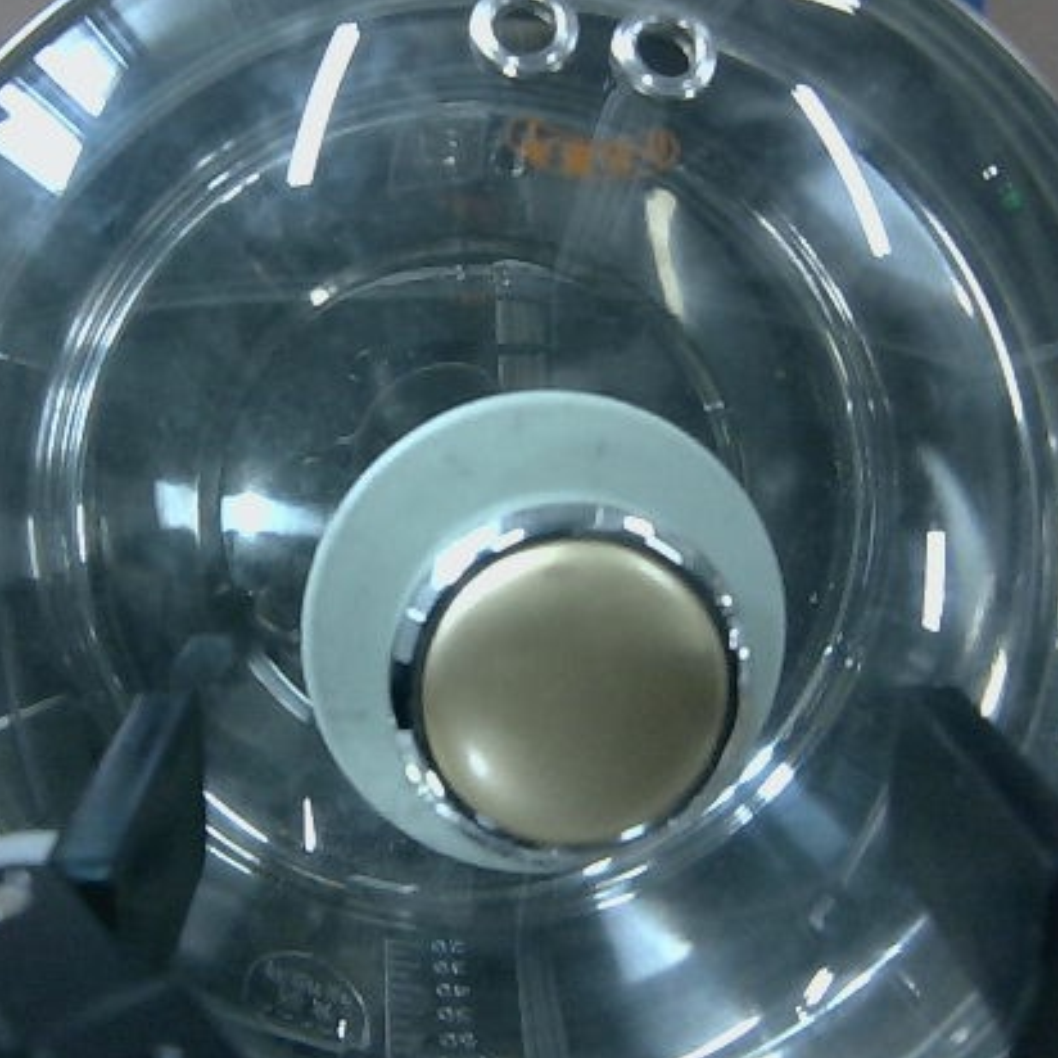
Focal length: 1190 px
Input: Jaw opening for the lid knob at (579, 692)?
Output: Approximately 3.4cm.
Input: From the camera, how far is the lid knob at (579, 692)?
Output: Approximately 12.5cm.
